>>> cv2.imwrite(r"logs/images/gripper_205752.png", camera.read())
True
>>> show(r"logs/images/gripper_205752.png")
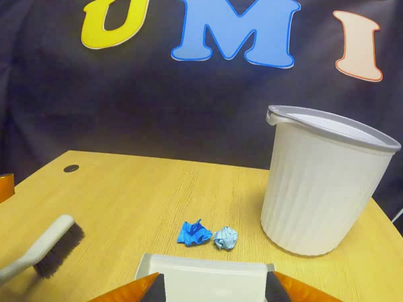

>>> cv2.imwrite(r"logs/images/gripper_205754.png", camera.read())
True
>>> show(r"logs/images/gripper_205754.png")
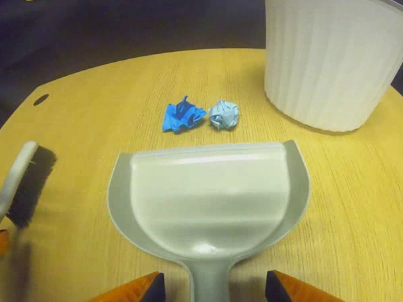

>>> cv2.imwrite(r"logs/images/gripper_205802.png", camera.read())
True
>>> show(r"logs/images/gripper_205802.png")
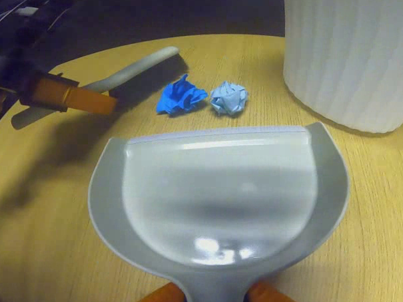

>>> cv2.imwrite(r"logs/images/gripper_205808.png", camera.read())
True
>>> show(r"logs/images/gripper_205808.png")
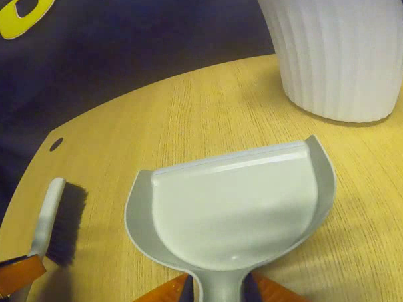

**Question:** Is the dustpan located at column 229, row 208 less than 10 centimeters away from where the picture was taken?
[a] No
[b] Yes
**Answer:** [a]

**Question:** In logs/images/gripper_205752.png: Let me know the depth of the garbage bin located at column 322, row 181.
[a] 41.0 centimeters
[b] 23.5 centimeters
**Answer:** [b]

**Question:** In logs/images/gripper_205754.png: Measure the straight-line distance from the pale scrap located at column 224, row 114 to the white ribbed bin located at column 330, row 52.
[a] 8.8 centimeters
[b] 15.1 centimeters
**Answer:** [b]

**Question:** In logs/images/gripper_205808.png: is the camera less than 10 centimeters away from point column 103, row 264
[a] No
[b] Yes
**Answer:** [a]

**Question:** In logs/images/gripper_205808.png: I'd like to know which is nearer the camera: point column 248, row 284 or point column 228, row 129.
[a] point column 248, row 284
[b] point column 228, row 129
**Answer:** [a]

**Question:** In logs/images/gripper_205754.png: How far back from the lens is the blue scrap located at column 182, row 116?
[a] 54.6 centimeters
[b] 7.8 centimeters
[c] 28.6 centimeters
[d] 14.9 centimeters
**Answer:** [c]

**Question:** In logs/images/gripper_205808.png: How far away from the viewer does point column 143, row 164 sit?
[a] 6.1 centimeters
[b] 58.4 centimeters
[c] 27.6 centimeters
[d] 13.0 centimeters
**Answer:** [c]

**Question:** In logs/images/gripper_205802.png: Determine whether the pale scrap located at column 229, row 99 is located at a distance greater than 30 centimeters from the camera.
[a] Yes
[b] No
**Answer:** [b]

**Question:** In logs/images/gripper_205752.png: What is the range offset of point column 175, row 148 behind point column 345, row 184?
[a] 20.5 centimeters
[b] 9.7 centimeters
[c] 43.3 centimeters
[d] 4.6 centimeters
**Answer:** [c]

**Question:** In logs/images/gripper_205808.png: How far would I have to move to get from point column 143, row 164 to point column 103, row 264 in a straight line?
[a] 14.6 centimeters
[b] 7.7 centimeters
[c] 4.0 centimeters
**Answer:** [a]

